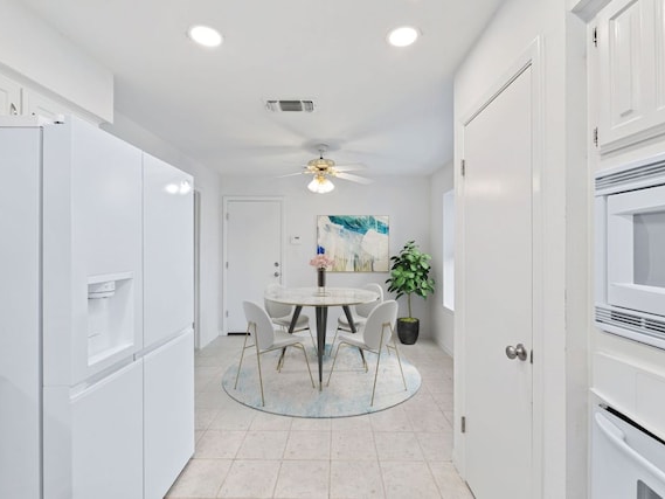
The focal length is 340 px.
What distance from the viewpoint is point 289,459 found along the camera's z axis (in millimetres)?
2076

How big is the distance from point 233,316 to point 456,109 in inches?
164

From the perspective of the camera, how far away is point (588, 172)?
103cm

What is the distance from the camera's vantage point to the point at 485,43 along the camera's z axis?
162 centimetres

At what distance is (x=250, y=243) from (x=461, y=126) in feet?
12.2

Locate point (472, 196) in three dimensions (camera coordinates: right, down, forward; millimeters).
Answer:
(741, -277, 1766)

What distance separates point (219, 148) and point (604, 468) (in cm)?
381

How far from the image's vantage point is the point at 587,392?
104 cm

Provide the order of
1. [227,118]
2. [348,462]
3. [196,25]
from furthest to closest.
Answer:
1. [227,118]
2. [348,462]
3. [196,25]

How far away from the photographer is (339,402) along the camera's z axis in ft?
9.19

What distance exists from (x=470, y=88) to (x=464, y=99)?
84 mm

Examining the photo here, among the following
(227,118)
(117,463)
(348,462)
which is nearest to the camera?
(117,463)

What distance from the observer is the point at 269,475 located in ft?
6.38

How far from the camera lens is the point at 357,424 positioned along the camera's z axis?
2.47 meters

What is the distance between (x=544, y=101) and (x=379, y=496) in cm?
197

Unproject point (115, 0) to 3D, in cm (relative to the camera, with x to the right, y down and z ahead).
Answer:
(-94, -108, 148)

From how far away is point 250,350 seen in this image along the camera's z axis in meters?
4.33

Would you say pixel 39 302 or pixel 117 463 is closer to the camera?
pixel 39 302

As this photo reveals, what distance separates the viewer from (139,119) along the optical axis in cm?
287

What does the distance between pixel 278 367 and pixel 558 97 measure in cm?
329

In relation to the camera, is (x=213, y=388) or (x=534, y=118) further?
(x=213, y=388)

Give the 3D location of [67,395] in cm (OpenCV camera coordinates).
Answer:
(-85, 47, 110)

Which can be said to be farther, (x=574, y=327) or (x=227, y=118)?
(x=227, y=118)
